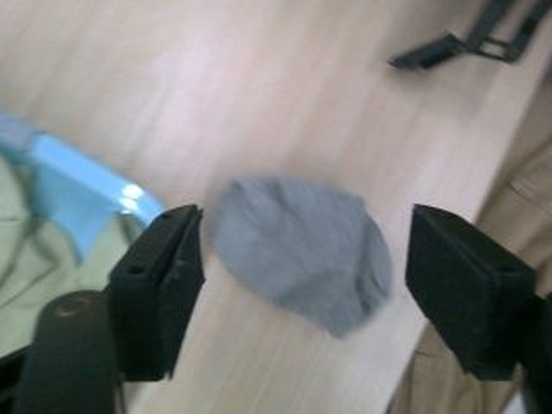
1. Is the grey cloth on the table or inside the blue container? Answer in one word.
Table
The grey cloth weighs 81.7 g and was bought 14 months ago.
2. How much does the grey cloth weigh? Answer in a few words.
81.7 g
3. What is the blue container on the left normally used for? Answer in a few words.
Holding or storing things
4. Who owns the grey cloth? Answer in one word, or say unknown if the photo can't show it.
Unknown
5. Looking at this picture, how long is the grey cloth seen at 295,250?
13.1 centimeters.
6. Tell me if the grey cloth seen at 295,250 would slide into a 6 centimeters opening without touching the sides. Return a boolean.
False
